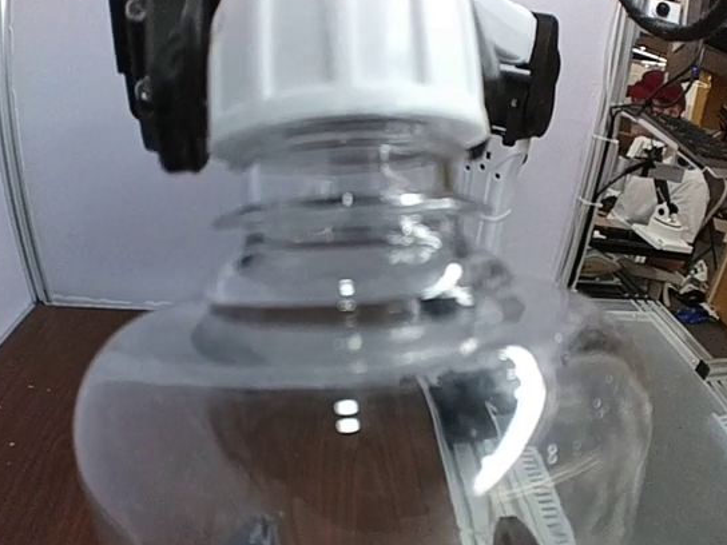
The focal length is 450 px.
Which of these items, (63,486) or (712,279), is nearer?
(63,486)

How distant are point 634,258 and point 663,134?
672 millimetres

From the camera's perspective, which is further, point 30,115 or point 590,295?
point 590,295

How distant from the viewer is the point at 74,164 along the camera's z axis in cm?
64.6

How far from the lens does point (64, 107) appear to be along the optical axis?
601 millimetres

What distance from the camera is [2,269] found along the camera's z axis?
63.0 cm

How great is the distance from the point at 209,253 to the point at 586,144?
25.78 inches

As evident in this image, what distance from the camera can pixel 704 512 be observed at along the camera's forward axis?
37.7cm

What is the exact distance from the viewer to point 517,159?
0.420m

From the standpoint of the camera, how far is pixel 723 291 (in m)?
2.221

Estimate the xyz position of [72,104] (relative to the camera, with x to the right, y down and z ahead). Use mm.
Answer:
(-475, -281, 600)

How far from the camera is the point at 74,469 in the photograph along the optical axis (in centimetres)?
40.9

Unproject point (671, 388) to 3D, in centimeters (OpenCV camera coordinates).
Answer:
(49.6, 17.9, 58.9)

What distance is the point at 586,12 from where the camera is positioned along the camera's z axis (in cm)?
56.4

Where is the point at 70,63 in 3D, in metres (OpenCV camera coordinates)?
(-0.471, -0.343, 0.569)

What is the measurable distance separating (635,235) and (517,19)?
3.569 feet

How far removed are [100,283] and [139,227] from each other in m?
0.156

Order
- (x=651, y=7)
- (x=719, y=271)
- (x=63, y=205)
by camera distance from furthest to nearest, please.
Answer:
(x=719, y=271), (x=63, y=205), (x=651, y=7)

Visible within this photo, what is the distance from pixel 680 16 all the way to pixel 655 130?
0.658 feet

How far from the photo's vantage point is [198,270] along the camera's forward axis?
2.439ft

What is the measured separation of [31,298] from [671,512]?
43.11 inches

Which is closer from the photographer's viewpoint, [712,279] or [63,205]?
[63,205]

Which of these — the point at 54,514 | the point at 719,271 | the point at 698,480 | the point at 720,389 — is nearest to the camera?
the point at 54,514
